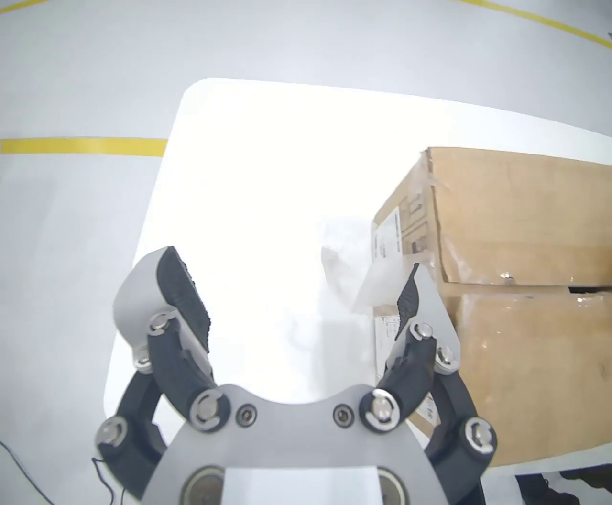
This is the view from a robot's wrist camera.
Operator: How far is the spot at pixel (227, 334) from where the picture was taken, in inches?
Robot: I'd say 12.2 in.
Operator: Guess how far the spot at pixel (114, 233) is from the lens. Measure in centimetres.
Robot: Looks like 97.0 cm.
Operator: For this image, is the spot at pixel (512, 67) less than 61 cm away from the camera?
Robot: No
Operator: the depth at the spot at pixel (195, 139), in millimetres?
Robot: About 377 mm from the camera.
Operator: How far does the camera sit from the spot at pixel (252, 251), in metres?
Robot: 0.336 m or so.
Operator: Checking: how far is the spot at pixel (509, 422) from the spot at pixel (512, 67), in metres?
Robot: My estimate is 2.005 m.
